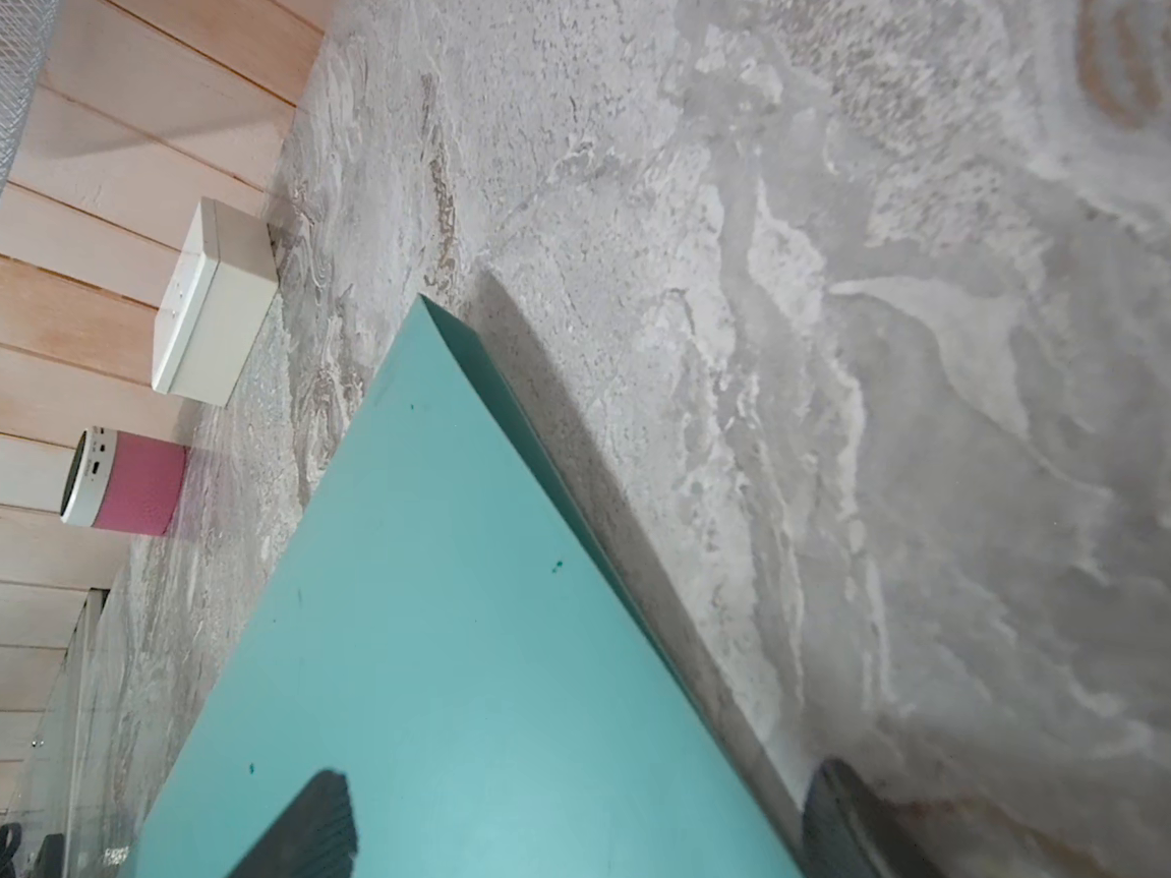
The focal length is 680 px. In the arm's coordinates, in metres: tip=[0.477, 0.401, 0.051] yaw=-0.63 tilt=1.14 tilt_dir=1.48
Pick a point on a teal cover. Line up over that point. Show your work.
Teal cover: at (485, 622)
Spot straight below the gripper: (695, 797)
Offset right in the picture ≈ -0.059 m
Offset up in the picture ≈ 0.033 m
Picture right, in the arm's axes = (cos(yaw), sin(yaw)) = (cos(-0.63), sin(-0.63)) = (0.808, -0.589)
Picture up, in the arm's axes = (-sin(yaw), cos(yaw)) = (0.589, 0.808)
Move = offset right * picture right + offset up * picture up = -0.059 * (0.808, -0.589) + 0.033 * (0.589, 0.808) = (-0.028, 0.061) m
Target = tip + move = (0.477, 0.401) + (-0.028, 0.061) = (0.449, 0.462) m
Distance to move = sqrt((-0.028)^2 + 0.061^2) = 0.067 m
Lined up before the move (within 0.02 m)? 0.067 >= 0.02, so no
